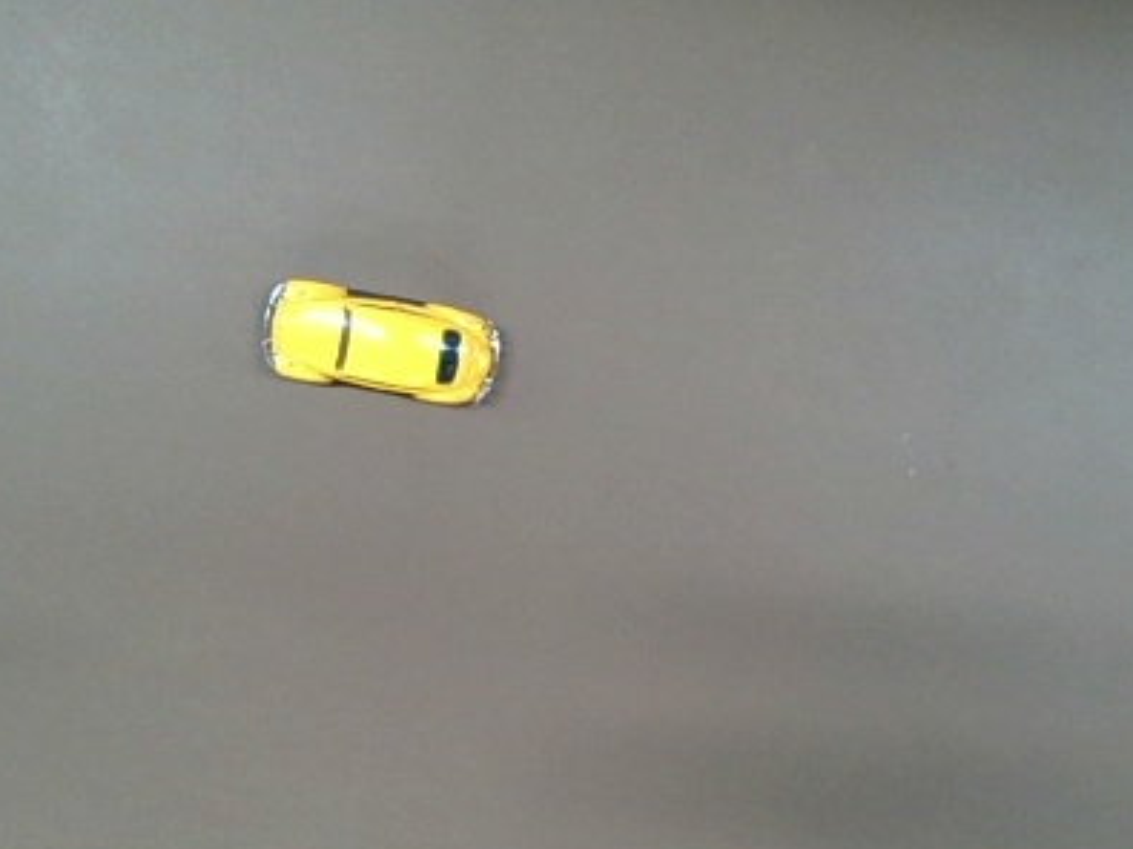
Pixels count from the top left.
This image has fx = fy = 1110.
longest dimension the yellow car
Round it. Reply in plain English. Best guess, 4 inches.
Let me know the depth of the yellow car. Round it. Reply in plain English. 20 inches from the camera.
